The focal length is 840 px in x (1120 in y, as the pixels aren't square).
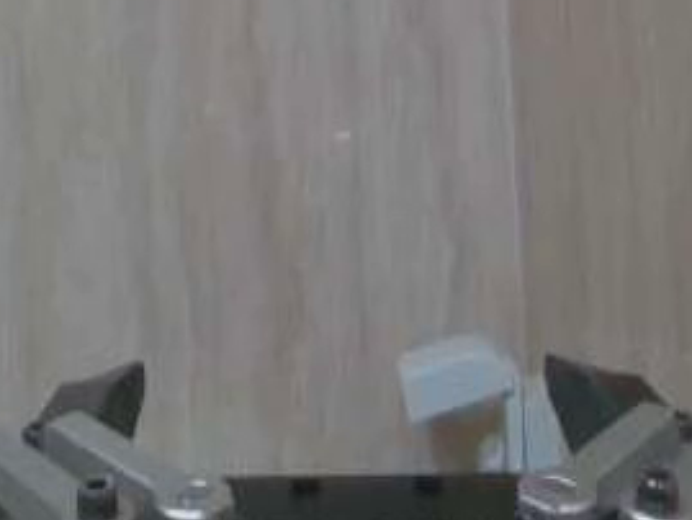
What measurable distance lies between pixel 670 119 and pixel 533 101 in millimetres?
344

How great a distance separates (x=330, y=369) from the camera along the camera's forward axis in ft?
3.21

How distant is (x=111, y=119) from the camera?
0.97m

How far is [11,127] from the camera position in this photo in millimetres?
973

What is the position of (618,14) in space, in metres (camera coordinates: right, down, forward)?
(0.205, -0.140, 0.612)

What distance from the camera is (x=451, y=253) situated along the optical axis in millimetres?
977

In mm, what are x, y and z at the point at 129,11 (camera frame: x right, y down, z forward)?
(-262, -228, 975)

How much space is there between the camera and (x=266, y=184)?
3.195 feet

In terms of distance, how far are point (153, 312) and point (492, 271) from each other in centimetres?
40.0

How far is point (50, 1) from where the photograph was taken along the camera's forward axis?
975 millimetres

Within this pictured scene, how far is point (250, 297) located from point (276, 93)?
0.18 meters

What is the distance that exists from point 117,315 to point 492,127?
474 millimetres

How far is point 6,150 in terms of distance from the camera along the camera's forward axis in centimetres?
97.3

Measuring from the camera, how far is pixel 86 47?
97.4 cm

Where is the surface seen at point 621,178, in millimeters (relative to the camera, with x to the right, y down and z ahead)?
(208, -48, 626)

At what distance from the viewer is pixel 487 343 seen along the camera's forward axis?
913mm

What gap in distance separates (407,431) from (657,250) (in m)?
0.46

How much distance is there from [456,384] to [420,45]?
316 mm
